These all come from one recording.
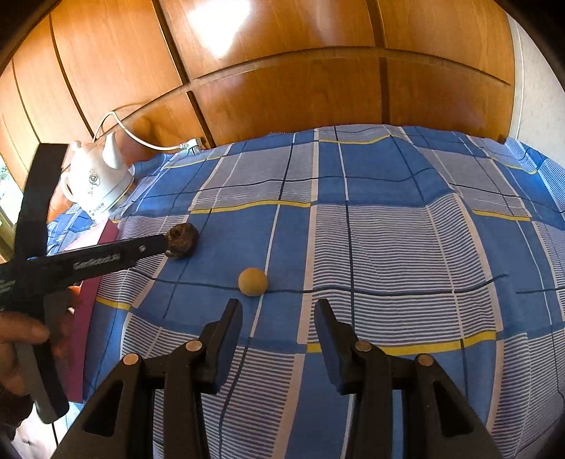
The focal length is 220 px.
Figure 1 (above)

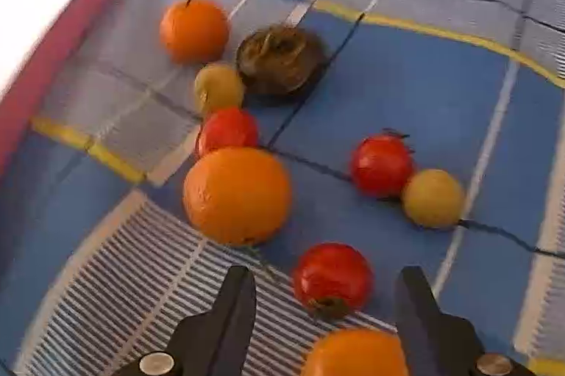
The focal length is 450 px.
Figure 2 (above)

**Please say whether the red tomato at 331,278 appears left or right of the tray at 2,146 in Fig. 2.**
right

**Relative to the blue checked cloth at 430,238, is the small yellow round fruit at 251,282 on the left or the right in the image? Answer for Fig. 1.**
left

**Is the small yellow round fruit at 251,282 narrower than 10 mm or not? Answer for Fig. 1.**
no

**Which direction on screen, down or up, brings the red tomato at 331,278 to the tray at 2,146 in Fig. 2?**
up

